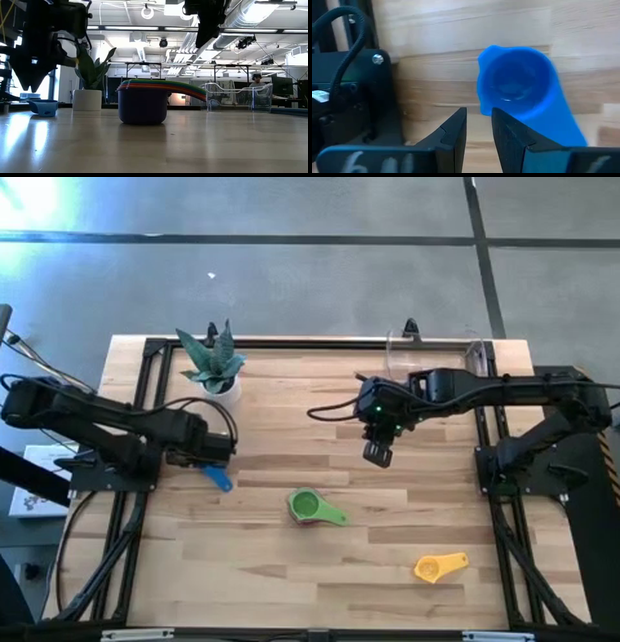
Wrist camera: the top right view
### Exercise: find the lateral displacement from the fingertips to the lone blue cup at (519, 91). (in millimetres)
Close to 38 millimetres right.

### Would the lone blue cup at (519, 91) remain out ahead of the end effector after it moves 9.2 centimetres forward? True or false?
false

